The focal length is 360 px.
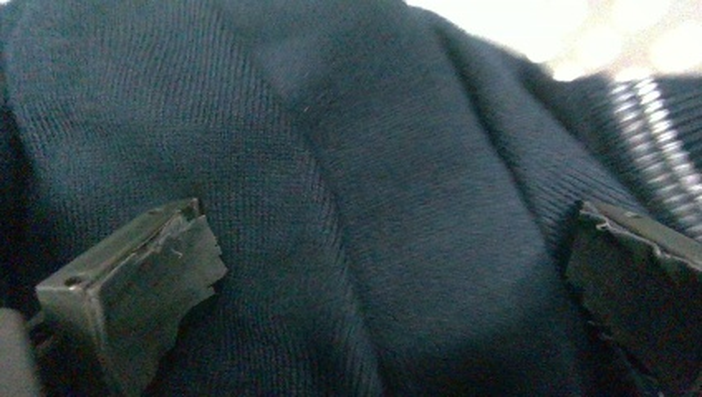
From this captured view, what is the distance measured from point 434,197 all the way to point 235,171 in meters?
0.05

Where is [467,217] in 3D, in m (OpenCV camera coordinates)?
(0.030, 0.005, 0.092)

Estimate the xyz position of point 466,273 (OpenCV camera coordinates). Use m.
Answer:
(0.029, 0.019, 0.090)

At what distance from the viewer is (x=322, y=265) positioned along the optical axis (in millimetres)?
91

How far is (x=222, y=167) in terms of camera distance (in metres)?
0.09

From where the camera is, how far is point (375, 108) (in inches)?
3.89

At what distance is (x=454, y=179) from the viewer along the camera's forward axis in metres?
0.09

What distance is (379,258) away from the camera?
0.09 m

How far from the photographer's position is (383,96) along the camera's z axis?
99mm

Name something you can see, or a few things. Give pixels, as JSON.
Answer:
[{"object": "zipper", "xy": [654, 153]}]

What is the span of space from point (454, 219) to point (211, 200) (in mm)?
63

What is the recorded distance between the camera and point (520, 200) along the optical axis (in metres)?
0.09

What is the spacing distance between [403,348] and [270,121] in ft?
0.22

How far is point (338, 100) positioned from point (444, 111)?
2.9 centimetres

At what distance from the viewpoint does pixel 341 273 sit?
0.09 m
